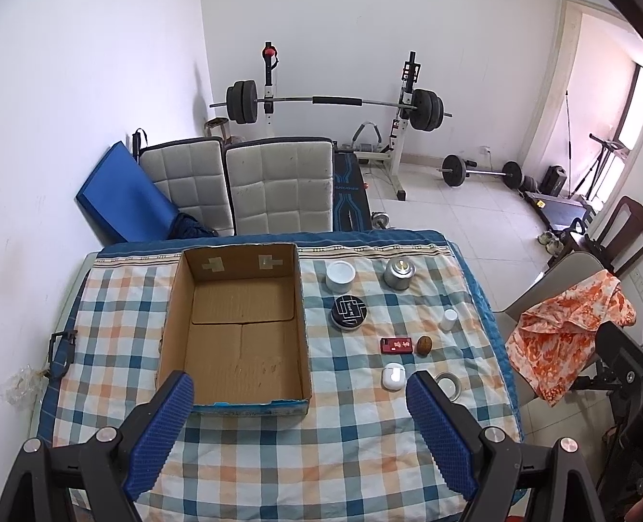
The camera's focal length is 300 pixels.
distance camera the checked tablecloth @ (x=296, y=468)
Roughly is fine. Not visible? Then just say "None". 42 centimeters
